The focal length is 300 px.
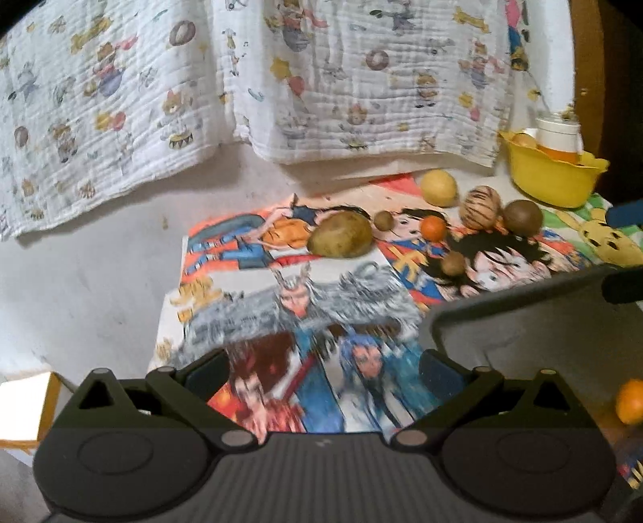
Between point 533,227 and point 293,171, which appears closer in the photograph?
point 533,227

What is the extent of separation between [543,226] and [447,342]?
11.32 inches

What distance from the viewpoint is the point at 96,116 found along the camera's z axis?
27.7 cm

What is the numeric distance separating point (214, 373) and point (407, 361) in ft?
0.513

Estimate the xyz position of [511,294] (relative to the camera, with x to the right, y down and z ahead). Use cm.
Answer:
(18.1, 1.4, 24.7)

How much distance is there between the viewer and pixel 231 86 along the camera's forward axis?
12.39 inches

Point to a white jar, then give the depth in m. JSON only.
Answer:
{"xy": [559, 133], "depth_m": 0.323}

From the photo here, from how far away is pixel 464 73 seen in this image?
0.349 meters

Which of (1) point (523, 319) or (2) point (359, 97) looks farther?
(2) point (359, 97)

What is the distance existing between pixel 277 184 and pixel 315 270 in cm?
18.0

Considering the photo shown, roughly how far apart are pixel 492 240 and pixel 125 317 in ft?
2.130

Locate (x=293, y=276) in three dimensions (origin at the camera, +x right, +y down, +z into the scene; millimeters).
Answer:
(-35, -3, 326)

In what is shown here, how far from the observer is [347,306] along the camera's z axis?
0.920ft

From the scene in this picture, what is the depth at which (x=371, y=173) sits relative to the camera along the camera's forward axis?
1.435 feet

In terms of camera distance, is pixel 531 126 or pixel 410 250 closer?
pixel 410 250

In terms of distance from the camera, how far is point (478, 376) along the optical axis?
94mm

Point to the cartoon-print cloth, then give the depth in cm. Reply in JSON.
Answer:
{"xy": [289, 290], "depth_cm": 30.7}

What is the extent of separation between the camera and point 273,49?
0.860 feet

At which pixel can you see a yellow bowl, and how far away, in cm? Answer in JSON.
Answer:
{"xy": [551, 177], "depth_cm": 35.2}

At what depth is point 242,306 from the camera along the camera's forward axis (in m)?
0.285
